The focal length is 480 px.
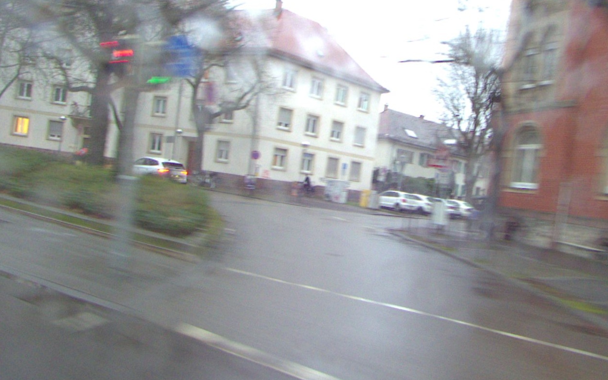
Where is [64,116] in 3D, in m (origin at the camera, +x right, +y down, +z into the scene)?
(-20.49, -6.08, 43.21)

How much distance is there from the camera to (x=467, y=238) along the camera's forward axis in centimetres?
1843

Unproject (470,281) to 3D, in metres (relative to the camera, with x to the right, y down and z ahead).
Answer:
(3.30, 1.72, 9.14)

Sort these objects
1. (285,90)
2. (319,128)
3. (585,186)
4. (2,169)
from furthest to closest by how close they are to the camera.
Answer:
(319,128), (285,90), (585,186), (2,169)

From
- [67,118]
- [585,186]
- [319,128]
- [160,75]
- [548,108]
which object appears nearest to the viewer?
[160,75]

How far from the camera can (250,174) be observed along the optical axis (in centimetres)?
3668

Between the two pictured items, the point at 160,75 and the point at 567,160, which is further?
the point at 567,160

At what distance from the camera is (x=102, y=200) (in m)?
10.6

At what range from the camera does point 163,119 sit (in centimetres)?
4104

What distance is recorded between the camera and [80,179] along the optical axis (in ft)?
46.4

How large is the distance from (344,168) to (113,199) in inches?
1087

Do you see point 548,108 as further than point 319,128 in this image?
No

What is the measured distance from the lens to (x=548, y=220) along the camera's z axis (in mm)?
16825

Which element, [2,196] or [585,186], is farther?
[585,186]

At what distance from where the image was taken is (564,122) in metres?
16.7

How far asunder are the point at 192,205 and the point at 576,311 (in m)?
8.23

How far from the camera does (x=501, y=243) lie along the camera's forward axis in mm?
17456

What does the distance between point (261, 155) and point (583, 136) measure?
80.2 feet

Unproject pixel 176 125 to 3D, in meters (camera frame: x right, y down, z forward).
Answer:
(-10.37, -5.15, 40.55)

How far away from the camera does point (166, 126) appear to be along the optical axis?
40.9 m

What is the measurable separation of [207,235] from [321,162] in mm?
30831

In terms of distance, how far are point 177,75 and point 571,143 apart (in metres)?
14.9

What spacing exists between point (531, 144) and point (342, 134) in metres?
23.3
